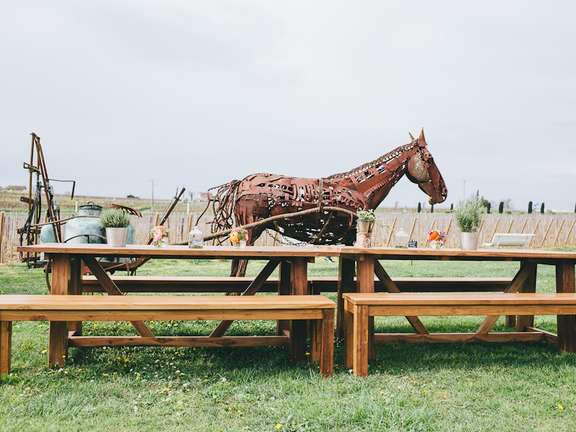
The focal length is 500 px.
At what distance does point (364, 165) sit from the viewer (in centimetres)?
666

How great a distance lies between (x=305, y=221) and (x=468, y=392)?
3255 mm

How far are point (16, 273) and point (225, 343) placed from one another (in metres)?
8.50

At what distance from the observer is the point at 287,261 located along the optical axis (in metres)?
4.44

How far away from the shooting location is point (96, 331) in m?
5.34

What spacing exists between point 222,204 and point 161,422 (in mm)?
3806

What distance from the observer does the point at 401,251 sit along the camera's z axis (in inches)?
165

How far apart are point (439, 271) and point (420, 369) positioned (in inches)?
343

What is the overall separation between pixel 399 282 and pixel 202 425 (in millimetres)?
2996

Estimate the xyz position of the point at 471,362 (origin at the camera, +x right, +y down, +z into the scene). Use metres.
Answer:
(1.54, 1.23, 4.19)

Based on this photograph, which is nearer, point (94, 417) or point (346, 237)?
point (94, 417)

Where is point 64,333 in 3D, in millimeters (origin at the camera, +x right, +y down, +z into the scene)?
(-1765, 924, 3982)

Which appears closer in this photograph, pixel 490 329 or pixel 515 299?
pixel 515 299

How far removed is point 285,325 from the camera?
4.84 m

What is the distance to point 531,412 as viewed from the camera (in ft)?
10.1

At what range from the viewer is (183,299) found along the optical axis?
3719 mm

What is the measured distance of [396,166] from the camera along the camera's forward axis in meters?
6.67

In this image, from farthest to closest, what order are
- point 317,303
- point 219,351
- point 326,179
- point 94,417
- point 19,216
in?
point 19,216 → point 326,179 → point 219,351 → point 317,303 → point 94,417

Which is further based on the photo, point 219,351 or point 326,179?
point 326,179

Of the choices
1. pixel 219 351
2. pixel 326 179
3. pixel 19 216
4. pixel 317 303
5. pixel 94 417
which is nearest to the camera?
pixel 94 417

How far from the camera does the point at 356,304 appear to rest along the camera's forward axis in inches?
147

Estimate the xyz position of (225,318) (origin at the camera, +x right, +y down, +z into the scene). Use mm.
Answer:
(-453, 746, 3658)

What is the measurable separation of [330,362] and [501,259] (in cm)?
197
